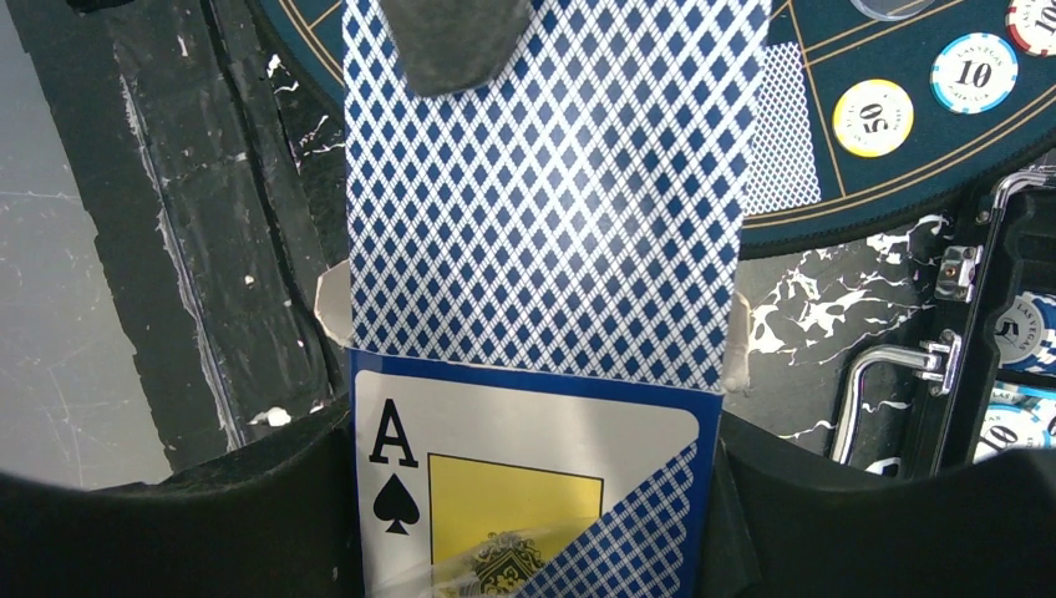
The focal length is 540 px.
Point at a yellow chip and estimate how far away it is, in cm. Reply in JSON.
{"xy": [874, 106], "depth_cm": 28.5}
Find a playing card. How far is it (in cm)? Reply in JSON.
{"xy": [503, 454], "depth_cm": 9.0}
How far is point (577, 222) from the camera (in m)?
0.081
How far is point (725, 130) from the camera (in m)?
0.074
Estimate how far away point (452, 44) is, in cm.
7.4
